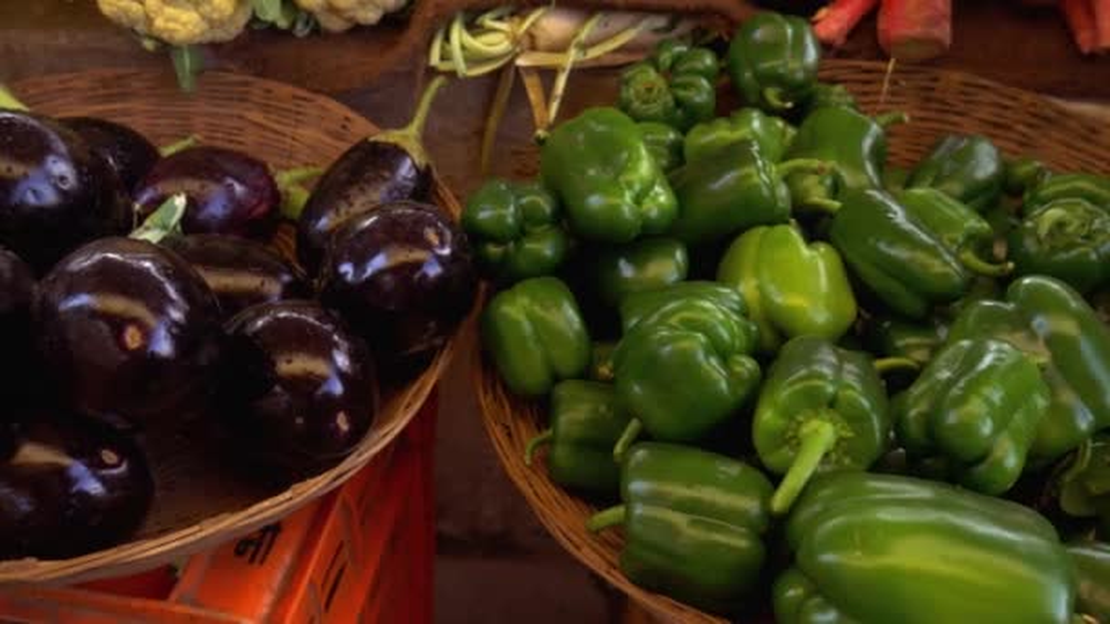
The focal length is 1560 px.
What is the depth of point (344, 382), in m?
0.852
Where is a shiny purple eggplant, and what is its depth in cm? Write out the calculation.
Pixel: (296, 387)
Edges: (278, 301), (313, 469)
Apparent span = √((313 - 278)² + (469 - 301)²) = 172 px
Actual span ≈ 9.3 cm
Depth = focal length · actual span / apparent span = 1560 · 9.3 / 172 = 84.3 cm
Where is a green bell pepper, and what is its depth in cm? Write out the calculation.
Pixel: (818, 415)
Edges: (771, 509), (853, 351)
Apparent span = √((853 - 771)² + (509 - 351)²) = 178 px
Actual span ≈ 9.7 cm
Depth = focal length · actual span / apparent span = 1560 · 9.7 / 178 = 85.0 cm
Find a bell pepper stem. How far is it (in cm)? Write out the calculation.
Pixel: (804, 464)
Edges: (774, 513), (827, 422)
Apparent span = √((827 - 774)² + (513 - 422)²) = 105 px
Actual span ≈ 5.5 cm
Depth = focal length · actual span / apparent span = 1560 · 5.5 / 105 = 81.7 cm
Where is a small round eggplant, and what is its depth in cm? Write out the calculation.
Pixel: (367, 181)
Edges: (298, 247), (442, 84)
Apparent span = √((442 - 298)² + (247 - 84)²) = 217 px
Actual span ≈ 14.0 cm
Depth = focal length · actual span / apparent span = 1560 · 14.0 / 217 = 100.6 cm
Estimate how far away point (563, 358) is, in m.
0.981
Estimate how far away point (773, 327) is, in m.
0.974
